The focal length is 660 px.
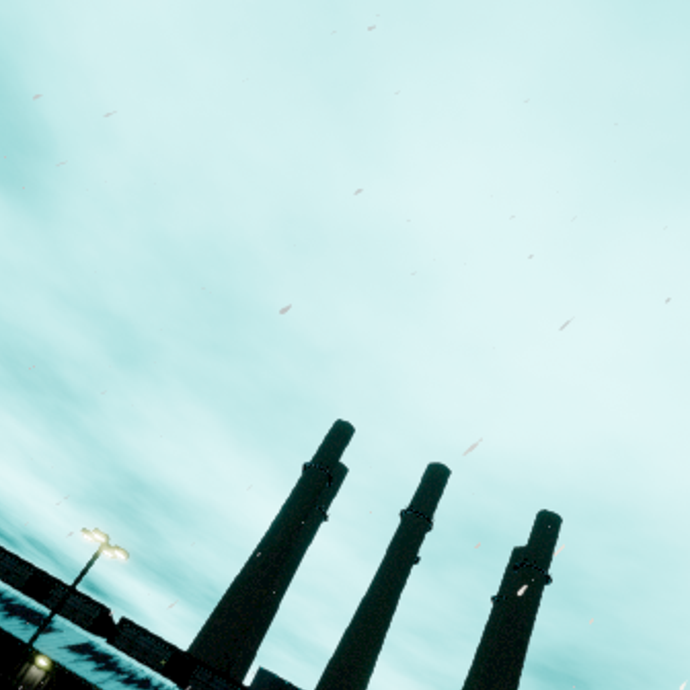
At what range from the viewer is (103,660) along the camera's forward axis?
37667 millimetres

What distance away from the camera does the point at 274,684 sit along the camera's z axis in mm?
33015

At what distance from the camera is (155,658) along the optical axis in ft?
140

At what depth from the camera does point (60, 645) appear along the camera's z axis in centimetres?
3649

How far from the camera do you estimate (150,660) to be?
42.7 meters

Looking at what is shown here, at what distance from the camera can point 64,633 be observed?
3893 centimetres

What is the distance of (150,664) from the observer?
42.5m

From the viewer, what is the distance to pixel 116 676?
36.0m
